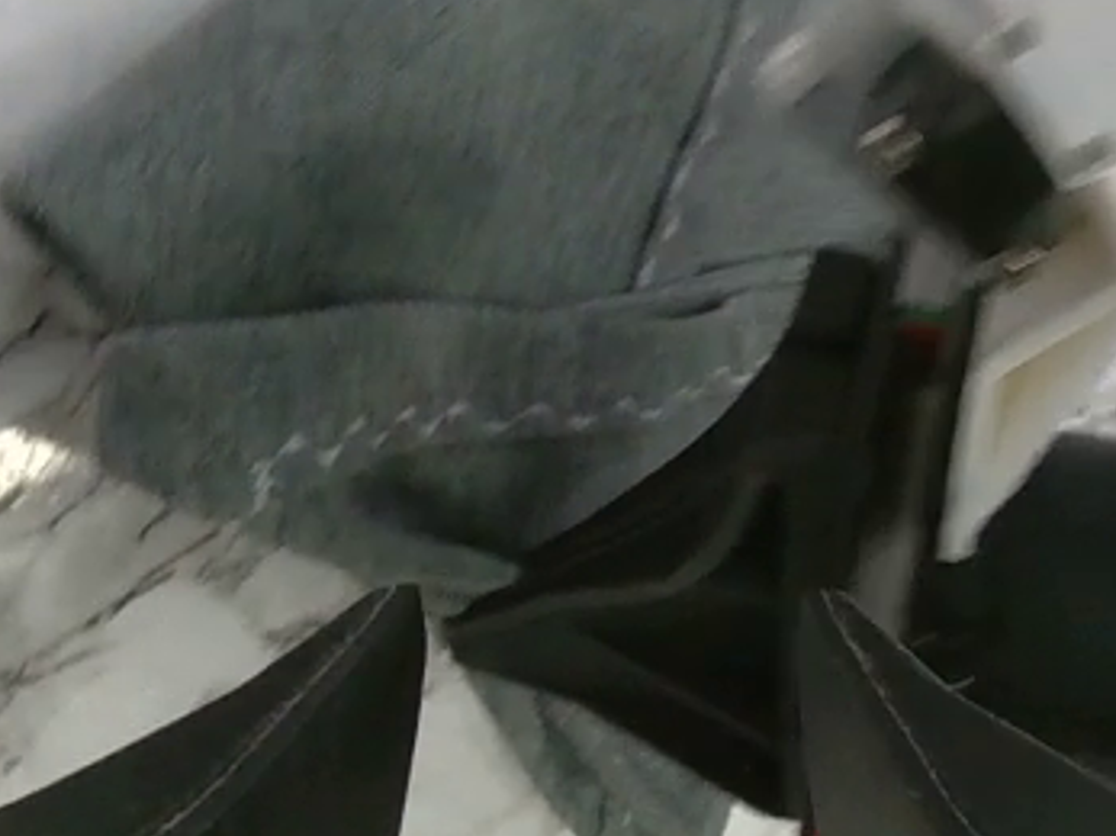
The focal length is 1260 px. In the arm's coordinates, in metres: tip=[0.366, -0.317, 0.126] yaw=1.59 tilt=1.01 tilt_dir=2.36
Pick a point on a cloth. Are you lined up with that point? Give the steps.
Cloth: at (442, 233)
Where the gripper would land, going straight down: (167, 472)
Error right in the picture ≈ 0.048 m
Error up in the picture ≈ 0.039 m
Picture right, in the arm's axes = (cos(yaw), sin(yaw)) = (cos(1.59), sin(1.59)) = (-0.019, 1.000)
Picture up, in the arm's axes = (-sin(yaw), cos(yaw)) = (-1.000, -0.019)
Move = error right · picture right + error up · picture up = 0.048 · (-0.019, 1.000) + 0.039 · (-1.000, -0.019) = (-0.040, 0.047) m
Target = tip + move = (0.366, -0.317) + (-0.040, 0.047) = (0.326, -0.270) m
Length of the move = √((-0.040)² + 0.047²) = 0.062 m
Lined up (within 0.02 m)? 0.062 ≥ 0.02, so no
